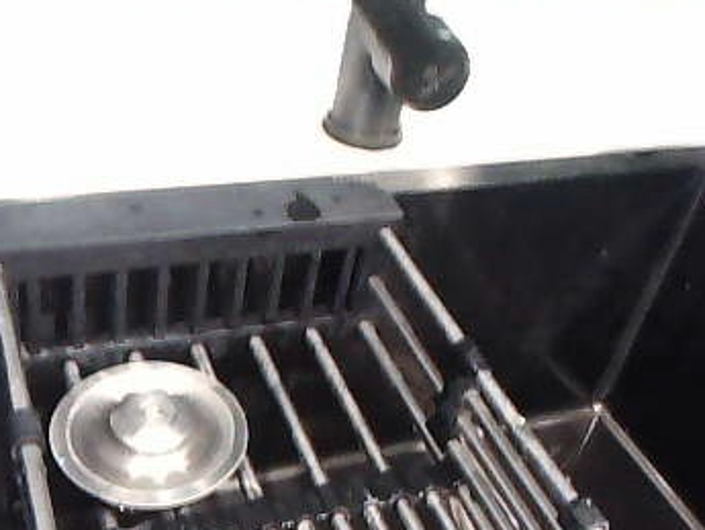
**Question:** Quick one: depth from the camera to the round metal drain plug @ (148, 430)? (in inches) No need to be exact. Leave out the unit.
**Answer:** 16

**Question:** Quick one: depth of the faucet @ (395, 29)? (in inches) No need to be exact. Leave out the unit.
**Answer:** 17

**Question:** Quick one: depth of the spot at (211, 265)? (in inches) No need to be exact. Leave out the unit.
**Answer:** 18

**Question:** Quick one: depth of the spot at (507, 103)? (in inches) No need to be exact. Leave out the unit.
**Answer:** 25

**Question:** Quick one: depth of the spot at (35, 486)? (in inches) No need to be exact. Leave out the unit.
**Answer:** 12

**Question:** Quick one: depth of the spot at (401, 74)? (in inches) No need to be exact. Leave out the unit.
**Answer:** 18

